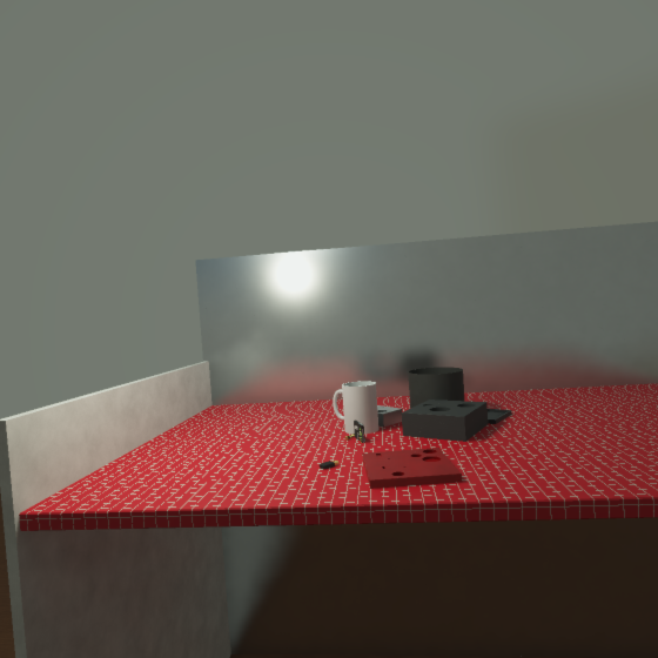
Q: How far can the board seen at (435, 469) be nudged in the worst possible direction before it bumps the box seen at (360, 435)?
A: approximately 12.3 cm
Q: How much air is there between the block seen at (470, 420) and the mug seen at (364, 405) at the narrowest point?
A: approximately 7.8 cm
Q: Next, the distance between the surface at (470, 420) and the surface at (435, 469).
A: approximately 27.2 cm
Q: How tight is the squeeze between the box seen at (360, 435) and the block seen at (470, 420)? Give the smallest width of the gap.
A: approximately 9.7 cm
